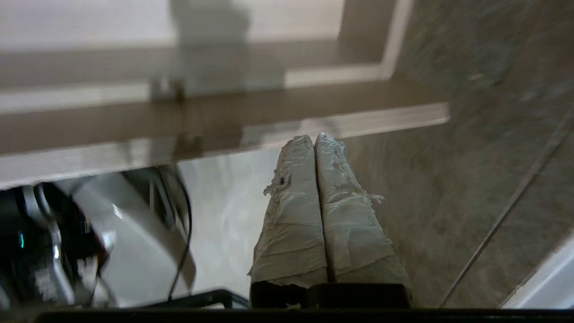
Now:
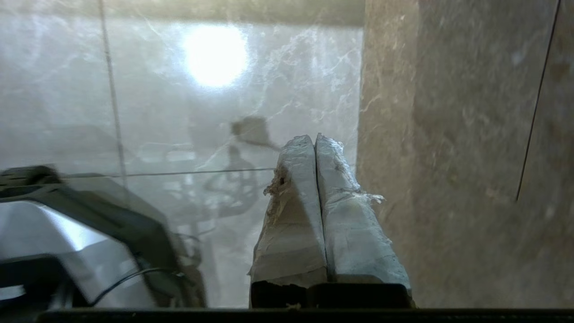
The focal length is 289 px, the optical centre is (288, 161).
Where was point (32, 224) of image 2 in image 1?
out of view
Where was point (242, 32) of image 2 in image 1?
out of view
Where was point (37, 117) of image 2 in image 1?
out of view
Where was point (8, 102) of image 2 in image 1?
out of view
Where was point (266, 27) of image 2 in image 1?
out of view
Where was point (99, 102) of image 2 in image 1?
out of view
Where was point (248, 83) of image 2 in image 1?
out of view
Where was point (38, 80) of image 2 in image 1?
out of view
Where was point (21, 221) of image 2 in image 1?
out of view
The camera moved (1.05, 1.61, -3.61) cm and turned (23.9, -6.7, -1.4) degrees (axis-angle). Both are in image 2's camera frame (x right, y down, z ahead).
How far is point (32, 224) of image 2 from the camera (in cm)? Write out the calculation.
Match in image 1: out of view, so can't triangulate
Depth by eye: about 38.9 cm
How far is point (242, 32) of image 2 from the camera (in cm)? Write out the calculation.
Match in image 1: out of view, so can't triangulate
Depth by eye: about 56.2 cm
